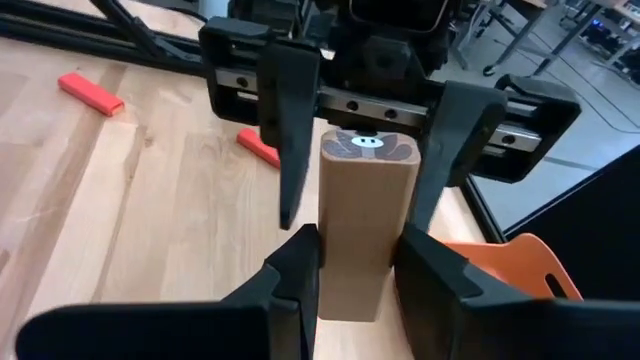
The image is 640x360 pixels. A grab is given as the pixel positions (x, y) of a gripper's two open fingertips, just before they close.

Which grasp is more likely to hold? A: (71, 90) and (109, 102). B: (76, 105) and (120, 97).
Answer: B

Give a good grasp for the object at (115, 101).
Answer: [[73, 110], [108, 85]]

